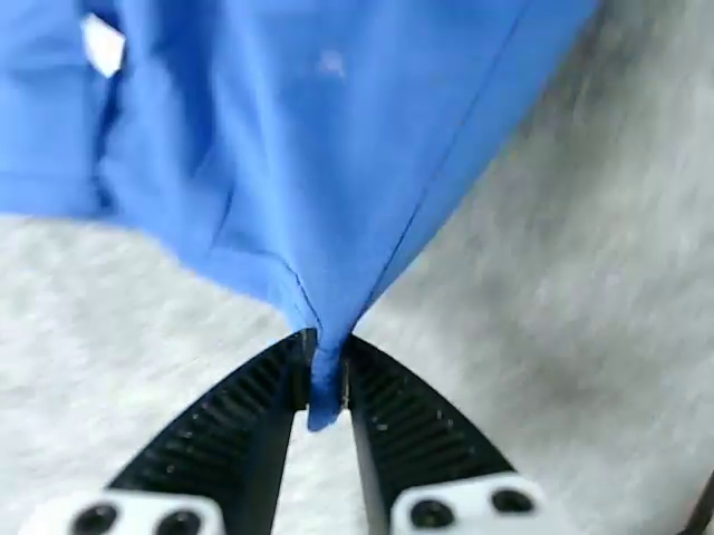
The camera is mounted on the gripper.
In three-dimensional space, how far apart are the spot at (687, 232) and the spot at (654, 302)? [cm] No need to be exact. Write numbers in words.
Four centimetres.

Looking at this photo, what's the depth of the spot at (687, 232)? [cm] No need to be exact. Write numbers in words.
Twenty-three centimetres.

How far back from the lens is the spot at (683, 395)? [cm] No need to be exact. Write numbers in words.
Twenty-five centimetres.

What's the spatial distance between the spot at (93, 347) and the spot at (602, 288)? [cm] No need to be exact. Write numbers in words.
Twenty-five centimetres.

